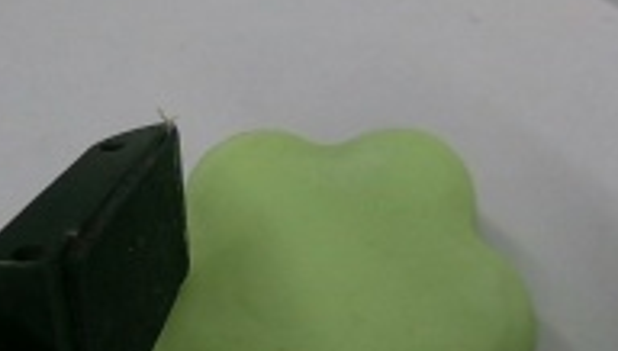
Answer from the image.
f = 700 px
| distance the spot at pixel (597, 178) to the green flower-shaped soap at (352, 320) | 76mm. |
| straight-line distance the spot at pixel (17, 188) to the spot at pixel (552, 198) | 119mm. |
| the green flower-shaped soap at (352, 320)-to-spot at pixel (597, 178) depth gap | 47mm. |
| depth to the spot at pixel (552, 198) | 148mm. |
| viewer distance to the spot at pixel (461, 297) | 105mm. |
